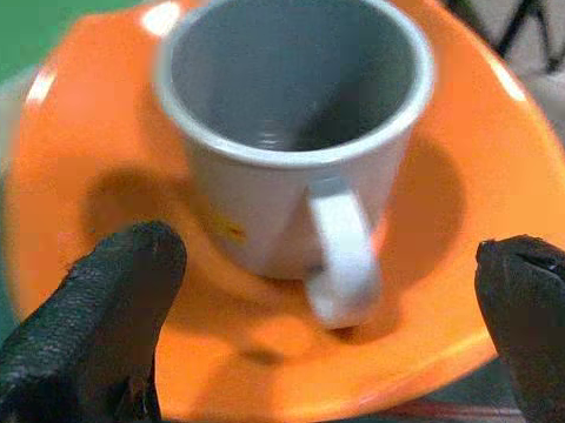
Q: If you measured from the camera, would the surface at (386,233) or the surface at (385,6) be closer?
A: the surface at (385,6)
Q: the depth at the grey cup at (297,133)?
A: around 20.2cm
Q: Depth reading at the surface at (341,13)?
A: around 16.9cm
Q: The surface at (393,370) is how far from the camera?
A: around 13.8cm
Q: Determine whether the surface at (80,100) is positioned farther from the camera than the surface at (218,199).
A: yep
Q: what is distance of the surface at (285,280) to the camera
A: around 18.8cm
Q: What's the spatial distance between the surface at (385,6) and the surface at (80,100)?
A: around 12.6cm
